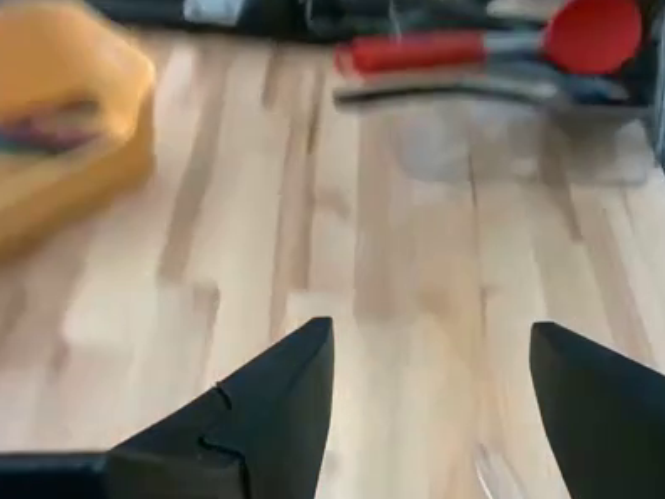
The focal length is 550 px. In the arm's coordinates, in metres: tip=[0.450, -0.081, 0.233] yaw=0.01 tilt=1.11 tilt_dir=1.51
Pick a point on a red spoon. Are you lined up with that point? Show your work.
Red spoon: pixel (516, 41)
Spot straight below the gripper: below the image
Error right in the image ≈ 0.105 m
Error up in the image ≈ 0.347 m
Image right, in the arm's axes = (cos(yaw), sin(yaw)) = (cos(0.01), sin(0.01)) = (1.000, 0.010)
Image up, in the arm's axes = (-sin(yaw), cos(yaw)) = (-0.010, 1.000)
Move = error right × image right + error up × image up = 0.105 × (1.000, 0.010) + 0.347 × (-0.010, 1.000) = (0.102, 0.348) m
Goal = tip + move = (0.450, -0.081) + (0.102, 0.348) = (0.552, 0.267) m
Length of the move = √(0.102² + 0.348²) = 0.363 m
Lined up (within 0.02 m)? 0.363 ≥ 0.02, so no
